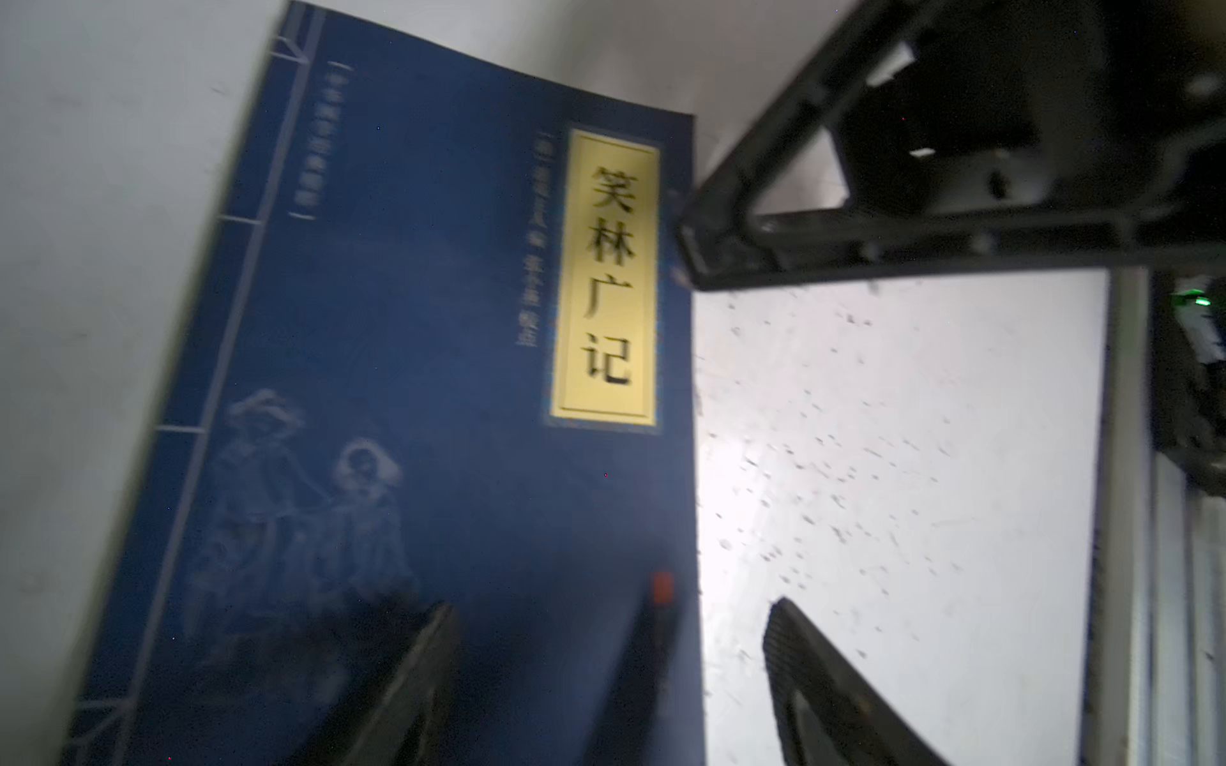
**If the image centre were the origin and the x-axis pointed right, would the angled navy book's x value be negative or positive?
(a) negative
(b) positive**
(a)

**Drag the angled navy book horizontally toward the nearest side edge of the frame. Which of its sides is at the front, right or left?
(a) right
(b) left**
(b)

